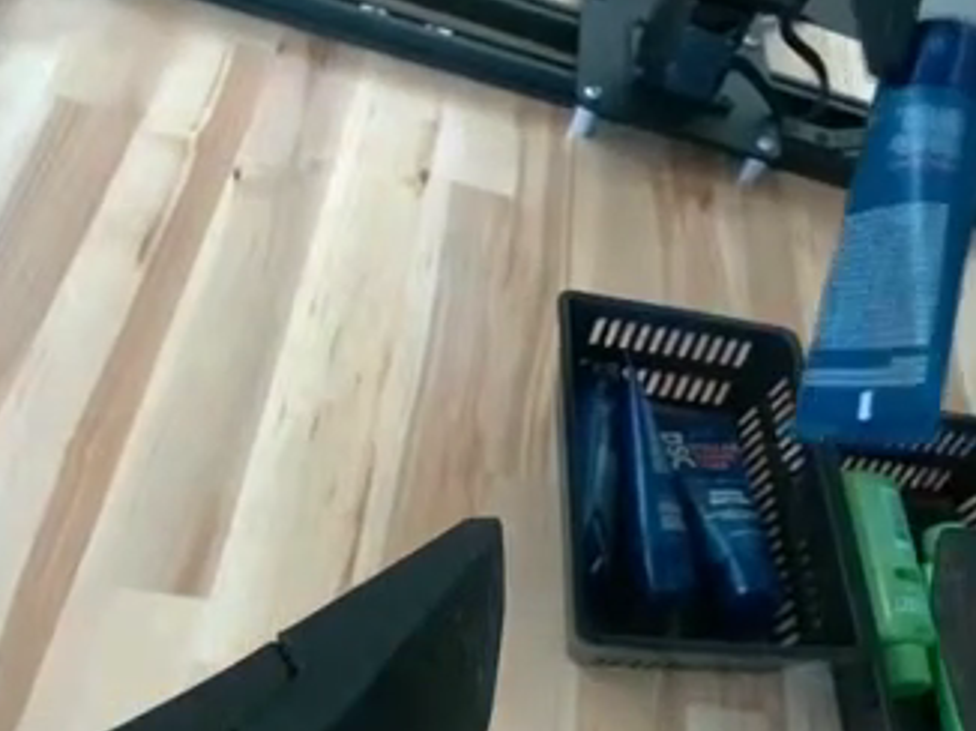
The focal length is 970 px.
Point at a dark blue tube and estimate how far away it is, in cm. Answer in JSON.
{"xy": [890, 298], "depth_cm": 22.2}
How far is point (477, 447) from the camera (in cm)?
41.4
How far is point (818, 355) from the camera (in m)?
0.233
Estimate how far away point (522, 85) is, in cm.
56.3
